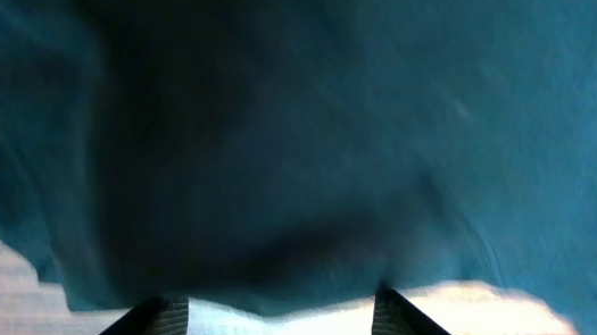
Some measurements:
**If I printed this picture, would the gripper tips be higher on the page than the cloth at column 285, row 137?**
No.

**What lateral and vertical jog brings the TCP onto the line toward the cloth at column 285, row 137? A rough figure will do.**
Right by 0 cm; up by 4 cm.

